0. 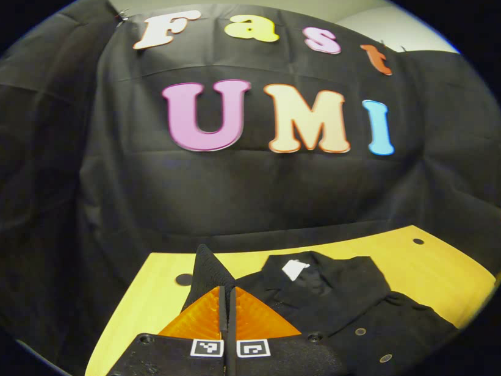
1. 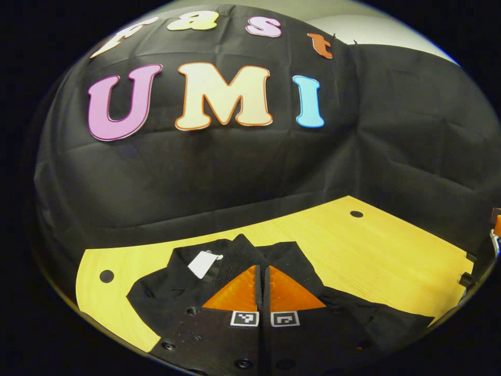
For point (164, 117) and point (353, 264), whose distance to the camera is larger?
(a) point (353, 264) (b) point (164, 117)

(b) point (164, 117)

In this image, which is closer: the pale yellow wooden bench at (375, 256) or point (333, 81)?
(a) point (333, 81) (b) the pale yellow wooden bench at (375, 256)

(b) the pale yellow wooden bench at (375, 256)

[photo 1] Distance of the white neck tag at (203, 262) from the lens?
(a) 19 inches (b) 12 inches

(b) 12 inches

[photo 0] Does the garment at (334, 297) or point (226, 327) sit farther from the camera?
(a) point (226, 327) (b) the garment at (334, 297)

(b) the garment at (334, 297)

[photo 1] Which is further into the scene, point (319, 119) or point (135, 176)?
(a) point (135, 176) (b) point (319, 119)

(b) point (319, 119)

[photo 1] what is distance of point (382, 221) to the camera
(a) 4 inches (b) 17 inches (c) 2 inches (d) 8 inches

(b) 17 inches

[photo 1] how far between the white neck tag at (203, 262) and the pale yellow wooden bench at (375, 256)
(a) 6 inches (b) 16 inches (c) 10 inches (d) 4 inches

(b) 16 inches

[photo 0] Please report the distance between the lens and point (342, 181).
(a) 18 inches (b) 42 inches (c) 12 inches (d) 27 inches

(d) 27 inches

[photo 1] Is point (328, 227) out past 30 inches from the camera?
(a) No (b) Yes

(a) No

